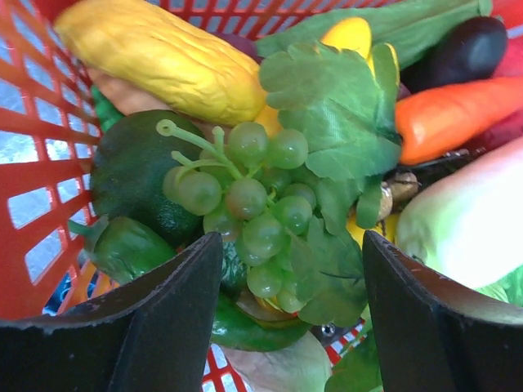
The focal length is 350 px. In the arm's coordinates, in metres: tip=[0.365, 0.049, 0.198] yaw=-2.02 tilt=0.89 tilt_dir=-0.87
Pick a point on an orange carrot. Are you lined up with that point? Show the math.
Orange carrot: at (449, 112)
Spot straight below the gripper: (281, 237)
Offset right in the image ≈ 0.120 m
Offset up in the image ≈ 0.064 m
Image right, in the arm's axes = (cos(yaw), sin(yaw)) = (cos(-2.02), sin(-2.02)) = (-0.434, -0.901)
Image up, in the arm's axes = (-sin(yaw), cos(yaw)) = (0.901, -0.434)
Move = offset right × image right + offset up × image up = 0.120 × (-0.434, -0.901) + 0.064 × (0.901, -0.434) = (0.006, -0.136) m
Target = tip + move = (0.365, 0.049) + (0.006, -0.136) = (0.371, -0.087) m
Length of the move = √(0.006² + (-0.136)²) = 0.136 m
Lined up (within 0.02 m)? 0.136 ≥ 0.02, so no
